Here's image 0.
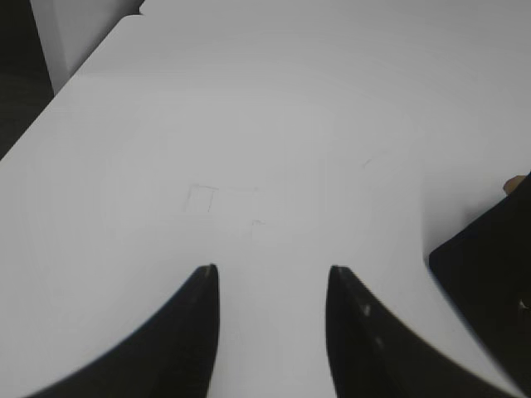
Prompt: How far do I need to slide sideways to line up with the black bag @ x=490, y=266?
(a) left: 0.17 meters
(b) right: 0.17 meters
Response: b

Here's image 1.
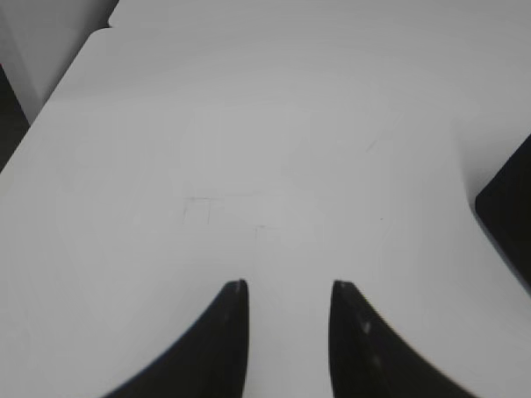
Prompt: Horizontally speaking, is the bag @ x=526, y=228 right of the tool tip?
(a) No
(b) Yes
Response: b

